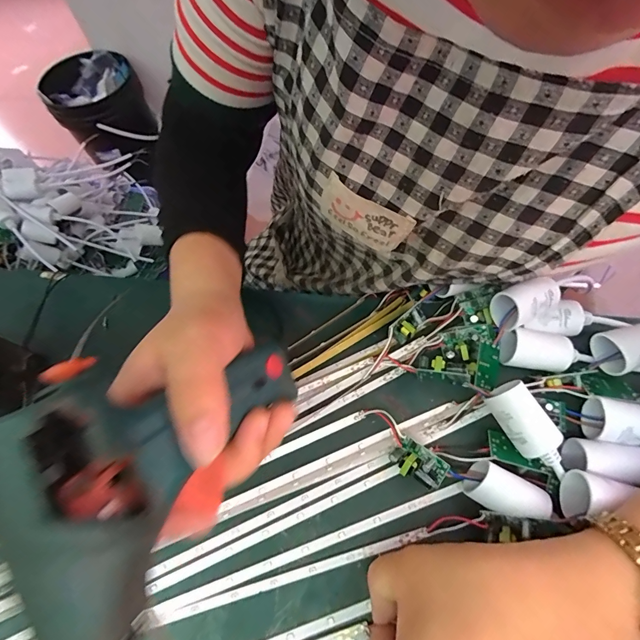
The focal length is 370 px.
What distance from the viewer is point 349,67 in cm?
17.2

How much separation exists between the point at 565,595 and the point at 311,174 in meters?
0.25

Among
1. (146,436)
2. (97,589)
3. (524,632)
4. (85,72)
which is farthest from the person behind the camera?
(85,72)

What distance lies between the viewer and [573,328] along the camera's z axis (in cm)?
27.7

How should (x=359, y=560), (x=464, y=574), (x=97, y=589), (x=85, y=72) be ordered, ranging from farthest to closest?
(x=85, y=72)
(x=359, y=560)
(x=464, y=574)
(x=97, y=589)

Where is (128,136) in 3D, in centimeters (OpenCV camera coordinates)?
(-74.9, -71.6, 141.6)

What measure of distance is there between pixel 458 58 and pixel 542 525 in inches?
9.95

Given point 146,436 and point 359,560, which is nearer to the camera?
point 146,436

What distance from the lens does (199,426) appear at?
147mm

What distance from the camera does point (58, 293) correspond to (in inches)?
12.80

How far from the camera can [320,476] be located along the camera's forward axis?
0.26 meters

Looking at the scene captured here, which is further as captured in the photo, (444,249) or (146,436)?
(444,249)

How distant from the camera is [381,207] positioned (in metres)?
0.21

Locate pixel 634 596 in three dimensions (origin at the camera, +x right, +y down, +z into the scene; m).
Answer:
(0.134, 0.118, 0.160)

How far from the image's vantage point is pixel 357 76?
0.566 ft

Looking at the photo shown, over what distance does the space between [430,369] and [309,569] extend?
0.15 metres

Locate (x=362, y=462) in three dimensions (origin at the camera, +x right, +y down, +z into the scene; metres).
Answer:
(0.030, 0.099, 0.261)

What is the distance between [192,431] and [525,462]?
21.0cm

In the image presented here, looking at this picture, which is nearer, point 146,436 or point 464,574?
point 146,436

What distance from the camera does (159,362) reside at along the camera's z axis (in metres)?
0.16

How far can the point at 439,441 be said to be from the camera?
0.27 metres

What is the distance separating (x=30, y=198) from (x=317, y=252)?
54.5 centimetres

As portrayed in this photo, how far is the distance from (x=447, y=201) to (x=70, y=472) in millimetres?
204
